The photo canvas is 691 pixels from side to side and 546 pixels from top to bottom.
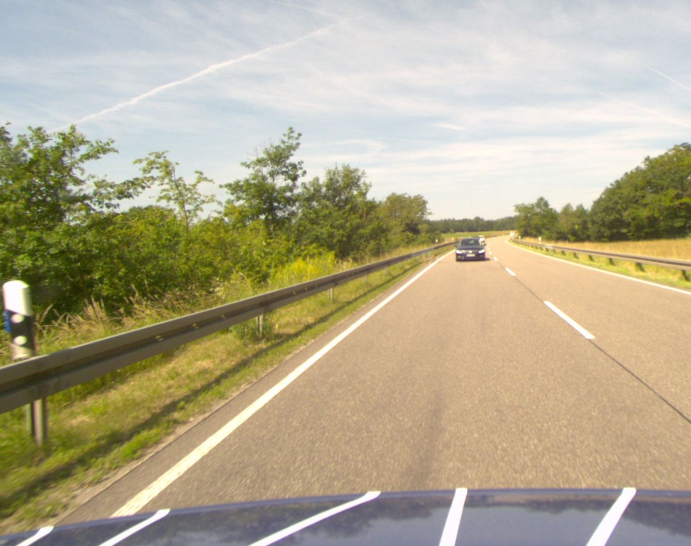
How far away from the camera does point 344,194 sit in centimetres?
4201

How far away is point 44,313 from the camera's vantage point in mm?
13414

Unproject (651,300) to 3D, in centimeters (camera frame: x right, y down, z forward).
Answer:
(730, 71, 1059)

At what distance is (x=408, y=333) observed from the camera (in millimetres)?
8763

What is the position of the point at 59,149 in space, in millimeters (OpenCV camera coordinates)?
(-5728, -2623, 12032)

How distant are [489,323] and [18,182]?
32.0ft

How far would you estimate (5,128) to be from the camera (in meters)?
12.9

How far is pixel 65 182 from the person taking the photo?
12136mm

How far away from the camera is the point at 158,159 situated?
49.2 feet

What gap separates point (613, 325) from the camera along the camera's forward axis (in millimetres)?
8020

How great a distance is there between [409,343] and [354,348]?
2.85 feet

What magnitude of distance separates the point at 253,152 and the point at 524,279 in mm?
16243

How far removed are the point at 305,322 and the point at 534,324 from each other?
447 centimetres

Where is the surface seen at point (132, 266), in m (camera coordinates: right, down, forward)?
(-4.80, -0.20, 13.45)

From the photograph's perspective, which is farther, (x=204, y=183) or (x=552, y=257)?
(x=552, y=257)

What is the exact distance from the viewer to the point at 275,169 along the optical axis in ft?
88.3

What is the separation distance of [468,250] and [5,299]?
24.2 m

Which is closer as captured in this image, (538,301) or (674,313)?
(674,313)

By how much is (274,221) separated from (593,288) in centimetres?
1728

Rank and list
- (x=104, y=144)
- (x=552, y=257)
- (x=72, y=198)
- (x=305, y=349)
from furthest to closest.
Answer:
(x=552, y=257), (x=72, y=198), (x=104, y=144), (x=305, y=349)

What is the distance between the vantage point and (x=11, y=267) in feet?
35.6

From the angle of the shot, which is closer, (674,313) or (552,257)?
(674,313)

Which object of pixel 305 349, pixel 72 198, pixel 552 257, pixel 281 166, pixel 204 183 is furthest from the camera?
pixel 552 257
